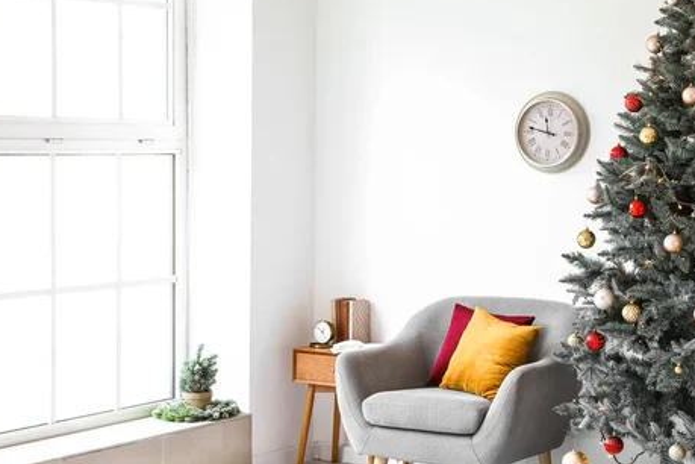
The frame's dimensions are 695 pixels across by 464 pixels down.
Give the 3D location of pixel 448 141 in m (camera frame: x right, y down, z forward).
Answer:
(0.46, -0.41, 5.91)

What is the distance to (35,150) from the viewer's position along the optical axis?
17.4 ft

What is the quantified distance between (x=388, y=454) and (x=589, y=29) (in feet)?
6.52

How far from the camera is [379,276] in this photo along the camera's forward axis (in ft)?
20.1

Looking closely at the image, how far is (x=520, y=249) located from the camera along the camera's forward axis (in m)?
5.71

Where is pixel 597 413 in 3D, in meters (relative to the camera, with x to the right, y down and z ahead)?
(0.93, 0.67, 4.76)

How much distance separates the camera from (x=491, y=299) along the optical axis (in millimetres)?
5632

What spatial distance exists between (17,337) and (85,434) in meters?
0.53

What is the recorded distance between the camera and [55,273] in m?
5.40

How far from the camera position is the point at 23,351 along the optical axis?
5.24 meters

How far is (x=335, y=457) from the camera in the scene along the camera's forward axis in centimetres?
617

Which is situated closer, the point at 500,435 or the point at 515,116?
the point at 500,435

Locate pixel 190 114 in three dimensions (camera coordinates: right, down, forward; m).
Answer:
(-0.73, -0.55, 6.06)

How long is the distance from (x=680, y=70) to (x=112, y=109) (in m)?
2.47

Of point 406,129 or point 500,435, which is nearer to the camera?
point 500,435

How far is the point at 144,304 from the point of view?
231 inches

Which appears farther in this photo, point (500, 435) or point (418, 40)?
point (418, 40)

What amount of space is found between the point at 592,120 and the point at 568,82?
0.66 ft

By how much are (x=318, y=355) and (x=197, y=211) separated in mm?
882

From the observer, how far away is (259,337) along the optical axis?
19.6 feet

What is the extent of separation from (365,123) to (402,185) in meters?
0.36
